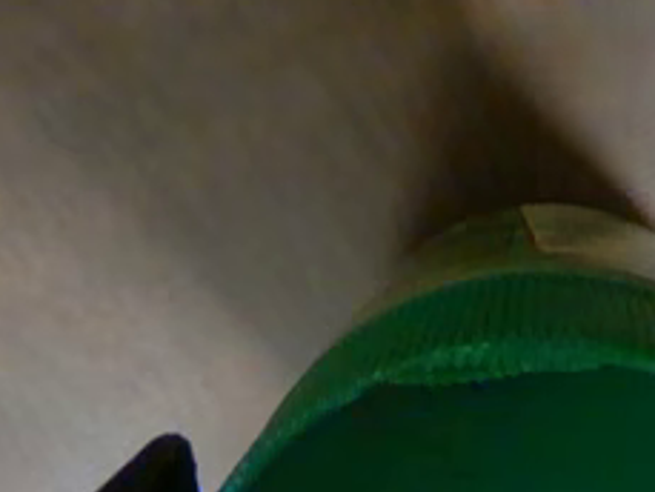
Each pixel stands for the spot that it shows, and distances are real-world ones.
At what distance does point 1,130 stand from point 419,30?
0.231 feet

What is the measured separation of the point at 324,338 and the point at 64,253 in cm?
4.6

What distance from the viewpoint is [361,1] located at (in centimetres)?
14.3

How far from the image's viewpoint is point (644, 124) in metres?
0.143

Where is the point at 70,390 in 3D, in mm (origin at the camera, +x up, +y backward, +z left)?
(-26, -185, 45)

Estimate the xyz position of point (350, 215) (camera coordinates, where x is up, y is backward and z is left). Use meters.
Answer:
(0.005, -0.159, -0.004)

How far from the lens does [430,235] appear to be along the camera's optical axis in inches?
6.23

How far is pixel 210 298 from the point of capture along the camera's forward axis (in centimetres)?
17.1

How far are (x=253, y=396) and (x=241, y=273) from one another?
2.5cm

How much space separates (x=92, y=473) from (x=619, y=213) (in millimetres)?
111

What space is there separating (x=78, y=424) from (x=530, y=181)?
0.316 feet

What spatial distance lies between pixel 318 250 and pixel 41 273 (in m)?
0.048

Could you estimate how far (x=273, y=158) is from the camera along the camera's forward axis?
0.157 meters

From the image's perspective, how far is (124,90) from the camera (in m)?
0.157

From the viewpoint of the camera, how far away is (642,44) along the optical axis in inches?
5.39

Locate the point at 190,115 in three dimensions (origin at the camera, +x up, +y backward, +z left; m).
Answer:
(0.021, -0.157, 0.021)

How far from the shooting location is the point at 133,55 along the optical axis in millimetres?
154

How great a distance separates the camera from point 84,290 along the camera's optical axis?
175 mm
